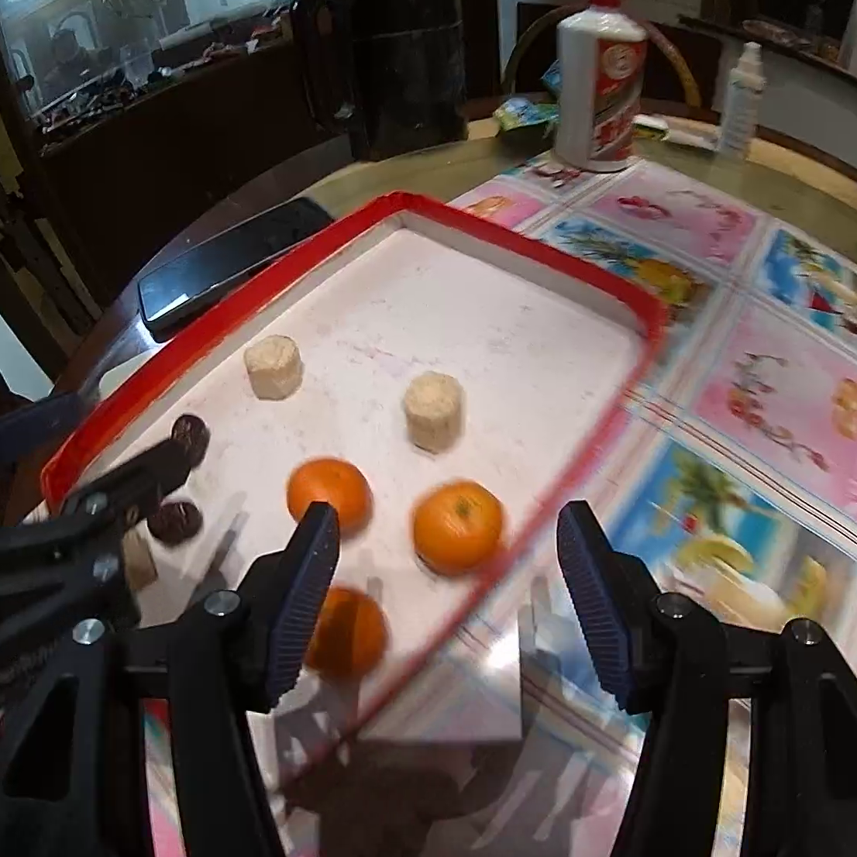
### Does moving the orange at x=457, y=524 a short way to the right in the image take it farther from the dark fruit at x=173, y=524? Return JSON.
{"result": "yes"}

### Starting at the middle of the photo, does the path to the dark fruit at x=173, y=524 head towards or away from the left border? Return JSON.
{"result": "towards"}

